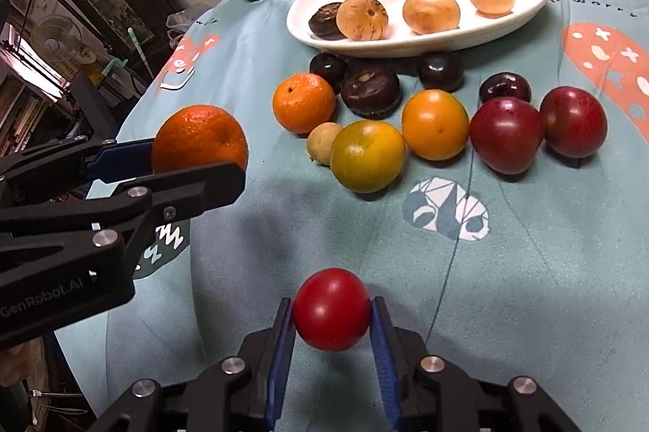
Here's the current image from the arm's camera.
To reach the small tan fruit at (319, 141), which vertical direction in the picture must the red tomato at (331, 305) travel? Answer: Up
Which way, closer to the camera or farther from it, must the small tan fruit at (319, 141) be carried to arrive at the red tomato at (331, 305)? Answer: Closer
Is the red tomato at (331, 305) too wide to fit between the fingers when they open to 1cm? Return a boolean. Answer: True
